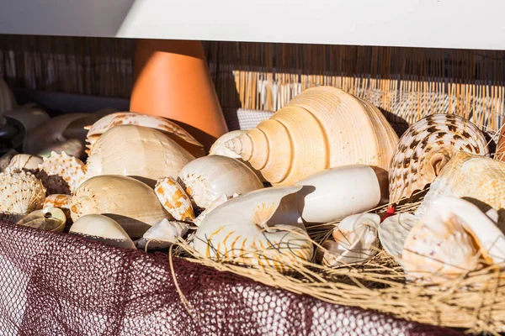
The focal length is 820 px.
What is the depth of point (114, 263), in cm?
92.2
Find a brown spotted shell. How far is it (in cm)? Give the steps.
Position in the image: (430, 151)
Endpoints: (390, 182), (471, 123)
Span in the image = sqrt((471 - 390)^2 + (182 - 123)^2) = 100 px
True span ≈ 13.1 cm
Depth = focal length * true span / span in the image = 820 * 13.1 / 100 = 107.4 cm
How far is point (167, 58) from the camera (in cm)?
137.2
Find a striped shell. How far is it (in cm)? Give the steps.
Position in the image: (256, 231)
Endpoints: (195, 233), (305, 229)
Span in the image = sqrt((305 - 195)^2 + (233 - 229)^2) = 110 px
True span ≈ 12.5 cm
Depth = focal length * true span / span in the image = 820 * 12.5 / 110 = 93.2 cm
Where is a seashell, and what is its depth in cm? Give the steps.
Position in the image: (317, 137)
Endpoints: (230, 149), (390, 125)
Span in the image = sqrt((390 - 230)^2 + (149 - 125)^2) = 162 px
True span ≈ 23.0 cm
Depth = focal length * true span / span in the image = 820 * 23.0 / 162 = 116.4 cm
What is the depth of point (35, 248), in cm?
99.2
